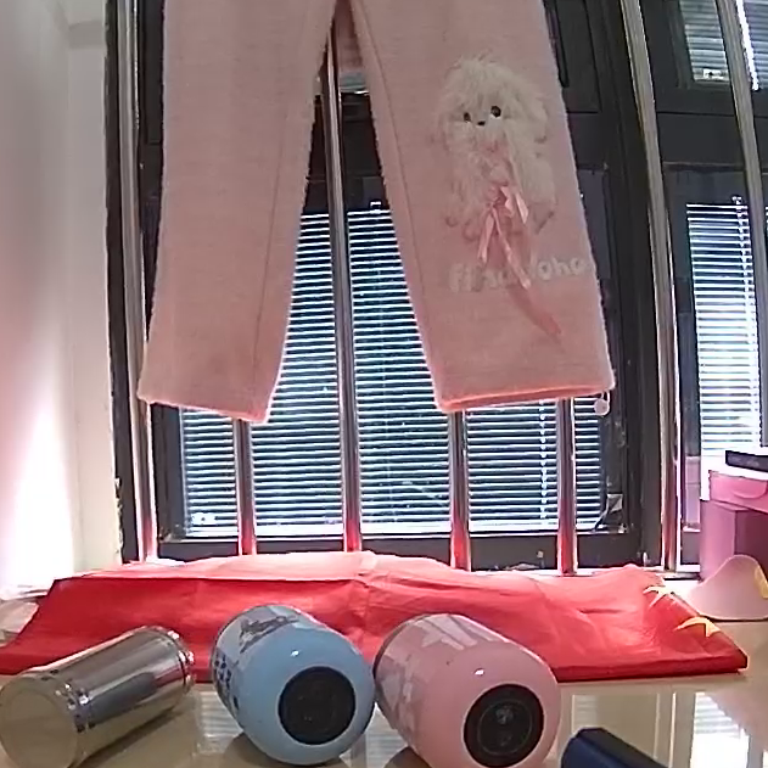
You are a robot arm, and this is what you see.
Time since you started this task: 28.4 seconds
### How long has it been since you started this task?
It has been 28.4 seconds since you started this task.

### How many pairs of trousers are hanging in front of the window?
One pair

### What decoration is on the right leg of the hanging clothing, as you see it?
It has a fluffy white dog with a pink ribbon bow and pale lettering below it.

### For the pink cup @ (471, 717) and the steel cup @ (91, 699), whose distance to the camera is larger? Reply in plain English.
Of the two, the pink cup @ (471, 717) and the steel cup @ (91, 699), the farther is the steel cup.

### How wide does the steel cup @ (91, 699) measure? Reply in plain English.
Measured across, the steel cup @ (91, 699) comes to 59 mm.

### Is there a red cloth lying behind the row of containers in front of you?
Yes, there is

